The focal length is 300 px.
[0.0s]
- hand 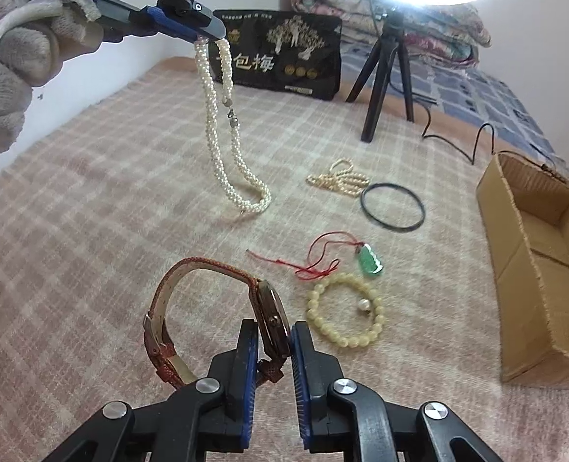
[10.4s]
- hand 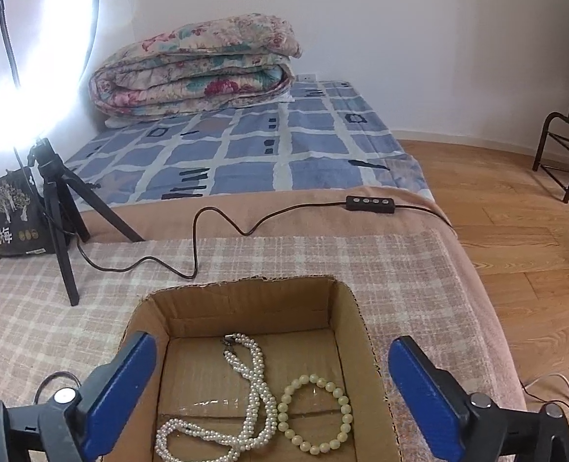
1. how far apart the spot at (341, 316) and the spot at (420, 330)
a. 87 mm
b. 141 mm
a. 87 mm
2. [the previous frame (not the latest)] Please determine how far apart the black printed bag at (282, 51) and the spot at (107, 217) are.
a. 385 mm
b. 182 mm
a. 385 mm
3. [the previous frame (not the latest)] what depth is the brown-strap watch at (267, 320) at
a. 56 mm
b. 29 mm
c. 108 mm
c. 108 mm
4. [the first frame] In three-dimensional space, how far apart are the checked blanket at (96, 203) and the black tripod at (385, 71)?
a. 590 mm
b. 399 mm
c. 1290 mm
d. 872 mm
b. 399 mm
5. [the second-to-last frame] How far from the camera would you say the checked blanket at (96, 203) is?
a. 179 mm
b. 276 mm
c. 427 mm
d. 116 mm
b. 276 mm
